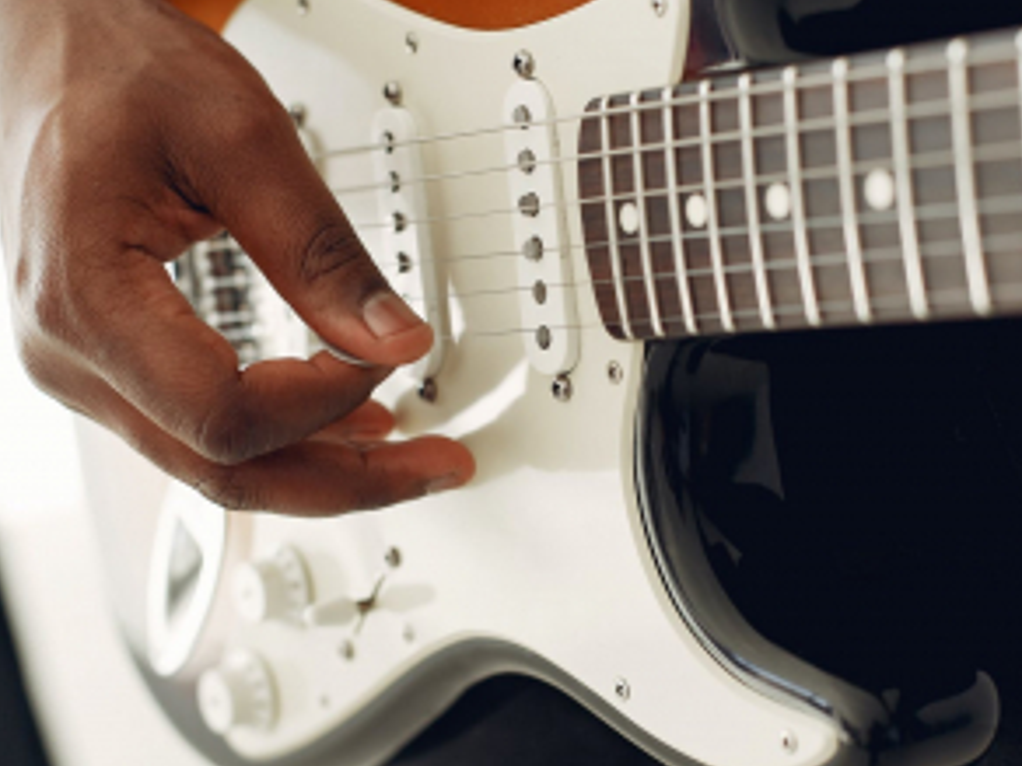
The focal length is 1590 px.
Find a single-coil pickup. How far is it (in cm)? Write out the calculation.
Position in the image: (540, 229)
Edges: (523, 82), (554, 372)
Apparent size = sqrt((554 - 523)**2 + (372 - 82)**2) = 292 px
True size ~ 7.5 cm
Distance from the camera = focal length * true size / apparent size = 1590 * 7.5 / 292 = 40.8 cm
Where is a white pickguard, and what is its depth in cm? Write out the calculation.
Position in the image: (491, 400)
Edges: (435, 22), (470, 680)
Apparent size = sqrt((470 - 435)**2 + (680 - 22)**2) = 659 px
True size ~ 18.1 cm
Distance from the camera = focal length * true size / apparent size = 1590 * 18.1 / 659 = 43.7 cm
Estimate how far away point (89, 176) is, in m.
0.39
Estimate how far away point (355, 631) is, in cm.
49.5
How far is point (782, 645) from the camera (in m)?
0.38
